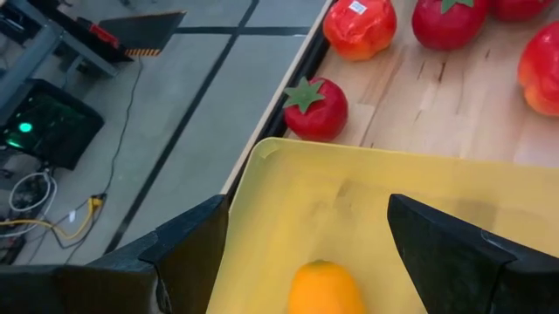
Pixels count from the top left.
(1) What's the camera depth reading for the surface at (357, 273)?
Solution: Approx. 0.252 meters.
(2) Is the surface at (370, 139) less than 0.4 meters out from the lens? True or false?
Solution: True.
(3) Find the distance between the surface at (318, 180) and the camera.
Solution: Approx. 0.301 meters.
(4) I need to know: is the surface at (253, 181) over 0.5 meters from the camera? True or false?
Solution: False.
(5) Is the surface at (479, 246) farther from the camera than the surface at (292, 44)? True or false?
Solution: False.
